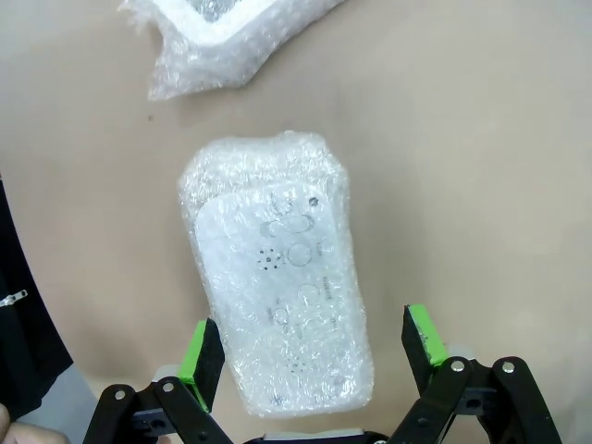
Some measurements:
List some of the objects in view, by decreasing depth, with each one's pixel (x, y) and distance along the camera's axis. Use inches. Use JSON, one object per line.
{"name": "bubble wrapped white device", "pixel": [266, 222], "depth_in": 6.2}
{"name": "bubble wrapped white box", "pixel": [207, 44], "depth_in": 5.5}

